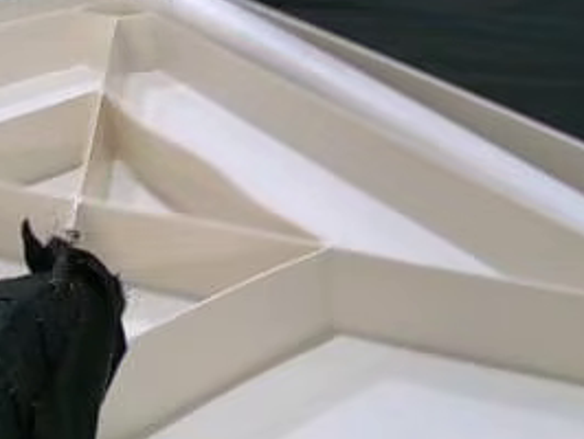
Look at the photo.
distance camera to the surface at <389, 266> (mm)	276
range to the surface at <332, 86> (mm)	395
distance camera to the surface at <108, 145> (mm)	405
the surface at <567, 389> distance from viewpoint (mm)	268
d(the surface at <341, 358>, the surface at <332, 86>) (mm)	151
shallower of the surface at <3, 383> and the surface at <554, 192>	surface at <3, 383>
